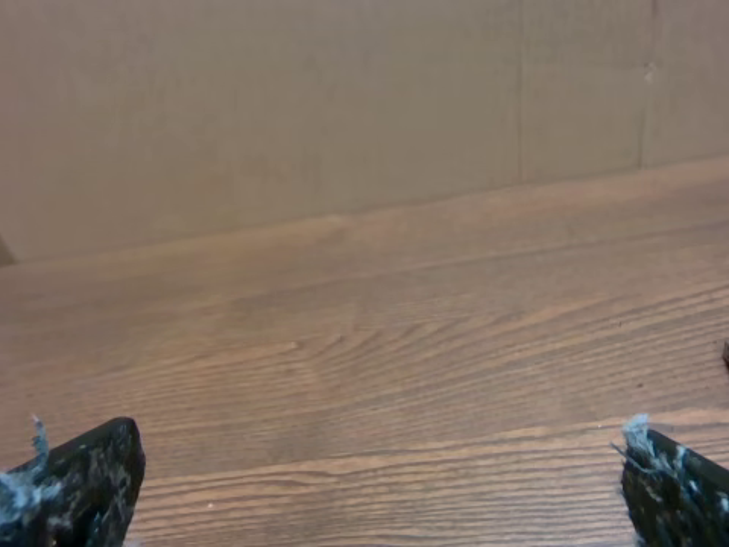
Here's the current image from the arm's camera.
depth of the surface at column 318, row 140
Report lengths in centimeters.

about 58.6 centimeters

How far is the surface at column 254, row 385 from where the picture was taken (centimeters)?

about 37.5 centimeters

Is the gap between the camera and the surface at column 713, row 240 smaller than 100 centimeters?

yep

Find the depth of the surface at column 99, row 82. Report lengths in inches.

about 22.1 inches

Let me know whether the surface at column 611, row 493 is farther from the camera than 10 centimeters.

yep

